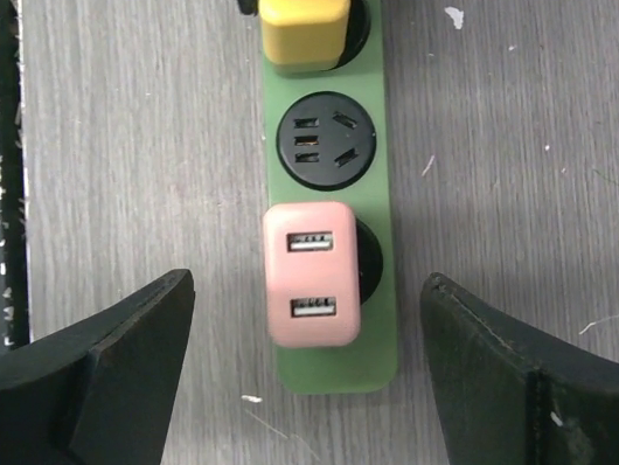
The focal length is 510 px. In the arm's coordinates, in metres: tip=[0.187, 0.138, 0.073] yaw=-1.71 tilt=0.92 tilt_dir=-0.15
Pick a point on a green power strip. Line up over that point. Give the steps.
Green power strip: at (354, 368)
Where the gripper would land: (302, 283)
Gap right in the picture ≈ 0.018 m
Gap up in the picture ≈ -0.034 m
Picture right, in the arm's axes = (cos(yaw), sin(yaw)) = (cos(-1.71), sin(-1.71)) = (-0.139, -0.990)
Picture up, in the arm's axes = (-sin(yaw), cos(yaw)) = (0.990, -0.139)
Move = gap right × picture right + gap up × picture up = 0.018 × (-0.139, -0.990) + (-0.034) × (0.990, -0.139) = (-0.036, -0.013) m
Target = tip + move = (0.187, 0.138) + (-0.036, -0.013) = (0.151, 0.125) m
Length of the move = √((-0.036)² + (-0.013)²) = 0.038 m
Lined up before moving (within 0.02 m)? 0.038 ≥ 0.02, so no
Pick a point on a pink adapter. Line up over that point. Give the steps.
Pink adapter: at (310, 228)
Where the gripper would land: (302, 283)
Gap right in the picture ≈ 0.002 m
Gap up in the picture ≈ 0.015 m
Picture right, in the arm's axes = (cos(yaw), sin(yaw)) = (cos(-1.71), sin(-1.71)) = (-0.139, -0.990)
Picture up, in the arm's axes = (-sin(yaw), cos(yaw)) = (0.990, -0.139)
Move = gap right × picture right + gap up × picture up = 0.002 × (-0.139, -0.990) + 0.015 × (0.990, -0.139) = (0.015, -0.004) m
Target = tip + move = (0.187, 0.138) + (0.015, -0.004) = (0.202, 0.134) m
Length of the move = √(0.015² + (-0.004)²) = 0.016 m
Lined up before moving (within 0.02 m)? 0.016 < 0.02, so yes
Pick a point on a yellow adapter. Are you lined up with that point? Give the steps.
Yellow adapter: at (303, 6)
Where the gripper would land: (302, 283)
Gap right in the picture ≈ 0.000 m
Gap up in the picture ≈ 0.077 m
Picture right, in the arm's axes = (cos(yaw), sin(yaw)) = (cos(-1.71), sin(-1.71)) = (-0.139, -0.990)
Picture up, in the arm's axes = (-sin(yaw), cos(yaw)) = (0.990, -0.139)
Move = gap right × picture right + gap up × picture up = 0.000 × (-0.139, -0.990) + 0.077 × (0.990, -0.139) = (0.076, -0.011) m
Target = tip + move = (0.187, 0.138) + (0.076, -0.011) = (0.263, 0.127) m
Length of the move = √(0.076² + (-0.011)²) = 0.077 m
Lined up (within 0.02 m)? 0.077 ≥ 0.02, so no
